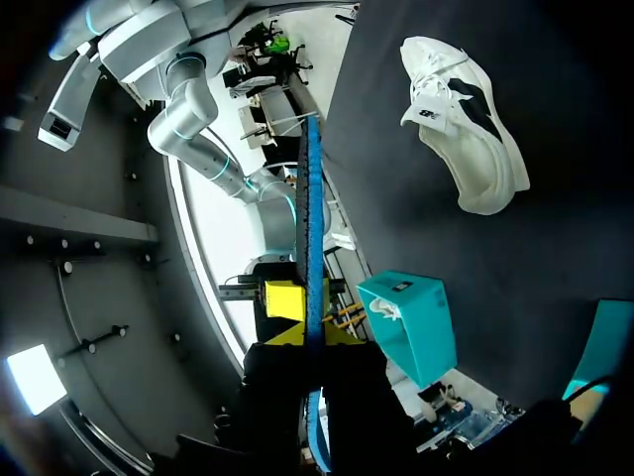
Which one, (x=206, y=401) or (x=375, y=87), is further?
(x=206, y=401)

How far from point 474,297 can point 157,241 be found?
3560 millimetres

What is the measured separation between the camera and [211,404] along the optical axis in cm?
235.9

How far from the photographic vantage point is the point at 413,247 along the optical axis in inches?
21.53

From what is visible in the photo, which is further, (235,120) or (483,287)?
(235,120)

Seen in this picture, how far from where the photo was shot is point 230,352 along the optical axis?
2740 millimetres

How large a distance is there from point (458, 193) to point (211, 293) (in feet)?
10.760

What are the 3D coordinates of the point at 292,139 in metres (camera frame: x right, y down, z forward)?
(-0.247, -1.136, 2.091)

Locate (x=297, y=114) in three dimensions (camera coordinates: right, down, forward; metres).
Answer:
(-0.322, -2.351, 3.312)

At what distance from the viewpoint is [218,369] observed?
281.1 centimetres

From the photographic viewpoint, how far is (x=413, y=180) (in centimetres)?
43.4

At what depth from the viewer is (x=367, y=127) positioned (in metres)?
0.514

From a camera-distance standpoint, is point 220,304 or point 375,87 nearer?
point 375,87

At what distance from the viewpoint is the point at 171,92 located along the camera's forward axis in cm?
32.9

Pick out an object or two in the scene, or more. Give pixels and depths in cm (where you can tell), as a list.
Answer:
- shoe [466,119]: 15.6 cm
- insole [313,228]

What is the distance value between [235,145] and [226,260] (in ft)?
6.624

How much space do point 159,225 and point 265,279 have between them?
3552 millimetres

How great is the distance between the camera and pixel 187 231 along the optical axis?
9.312 feet
